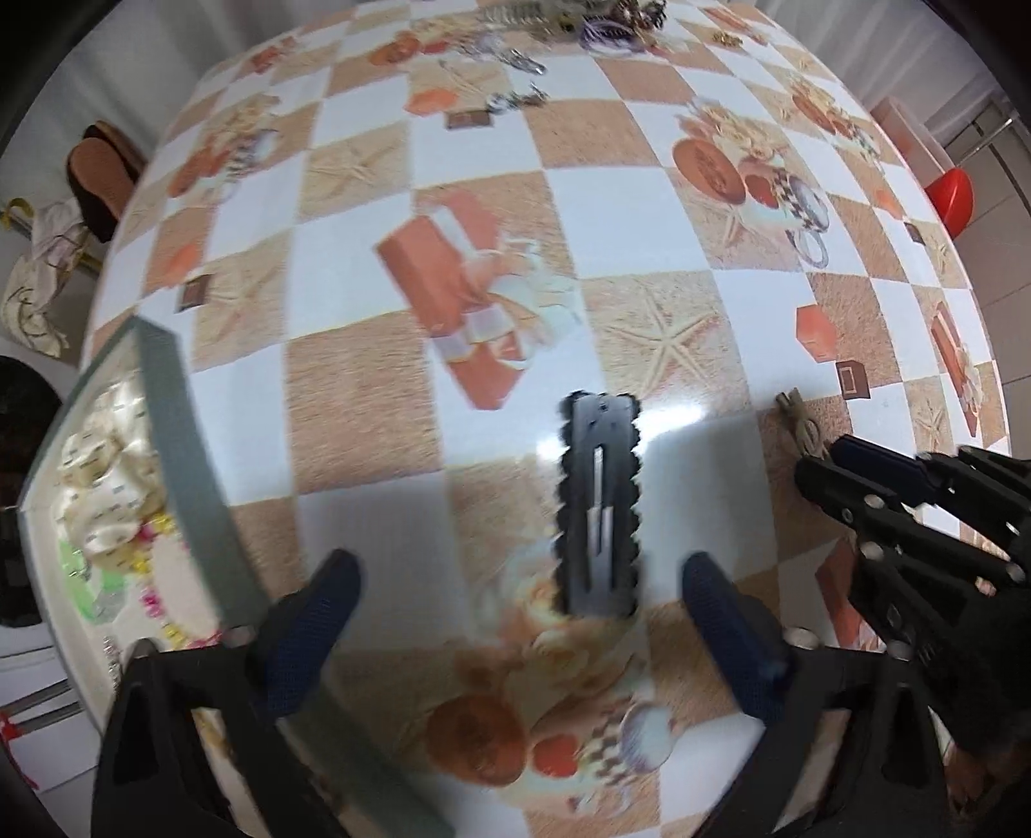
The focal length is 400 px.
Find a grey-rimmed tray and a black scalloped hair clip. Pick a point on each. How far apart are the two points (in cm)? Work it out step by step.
Grey-rimmed tray: pixel (187, 465), depth: about 12.5 cm
Black scalloped hair clip: pixel (598, 508), depth: about 13.7 cm
Offset across the image: about 16.9 cm
Depth offset = 13.7 - 12.5 = 1.2 cm
Straight-line distance = sqrt(offset across the image^2 + depth offset^2) = sqrt(16.9^2 + 1.2^2) = 16.9 cm
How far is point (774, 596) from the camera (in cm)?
13.6
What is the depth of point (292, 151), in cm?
16.4
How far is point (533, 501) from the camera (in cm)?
14.1
